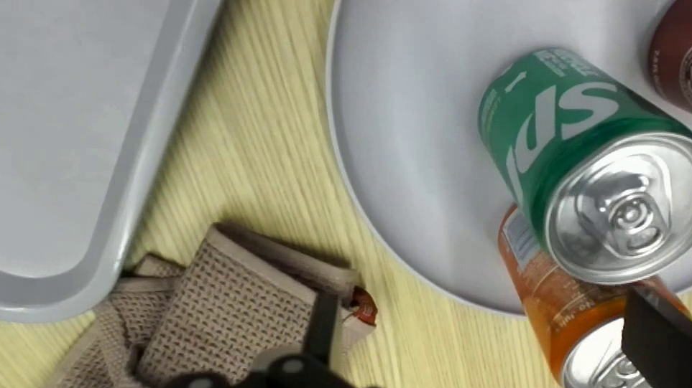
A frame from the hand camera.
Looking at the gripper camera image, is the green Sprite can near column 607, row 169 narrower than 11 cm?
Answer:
yes
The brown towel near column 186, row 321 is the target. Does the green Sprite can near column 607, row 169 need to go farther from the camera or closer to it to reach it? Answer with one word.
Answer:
farther
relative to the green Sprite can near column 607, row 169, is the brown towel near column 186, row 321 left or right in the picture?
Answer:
left
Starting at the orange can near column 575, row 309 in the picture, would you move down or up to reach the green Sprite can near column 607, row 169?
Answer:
up
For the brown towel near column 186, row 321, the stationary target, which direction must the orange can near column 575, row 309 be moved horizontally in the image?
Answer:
left
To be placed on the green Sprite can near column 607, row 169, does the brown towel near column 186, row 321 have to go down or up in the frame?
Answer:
up
